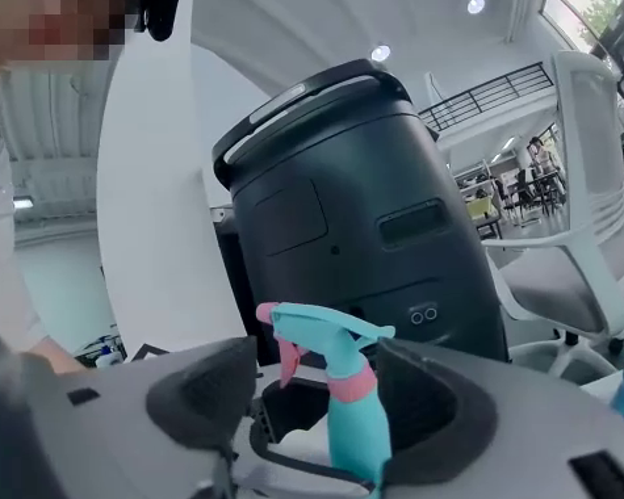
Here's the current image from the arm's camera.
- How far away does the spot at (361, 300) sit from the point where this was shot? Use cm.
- Around 35.0 centimeters.
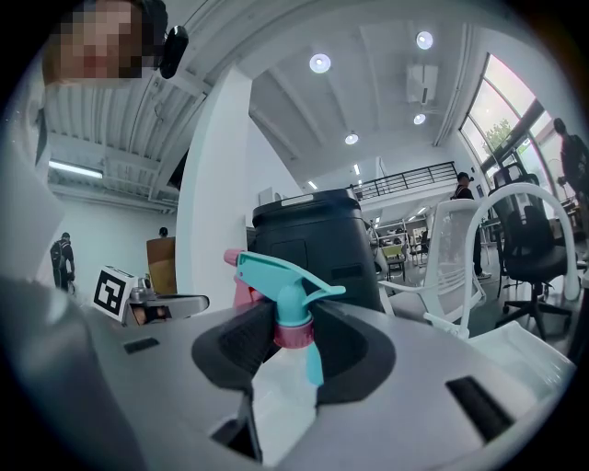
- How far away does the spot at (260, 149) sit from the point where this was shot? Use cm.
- Around 244.8 centimeters.
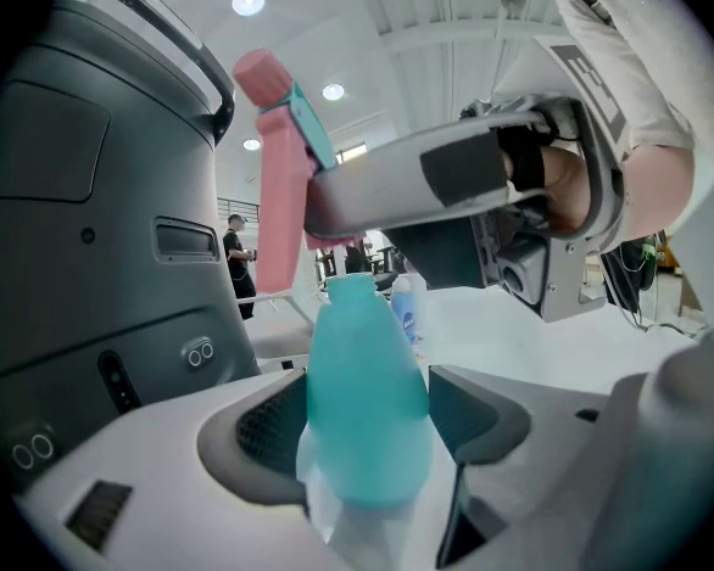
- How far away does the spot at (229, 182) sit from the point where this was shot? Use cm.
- Around 454.7 centimeters.
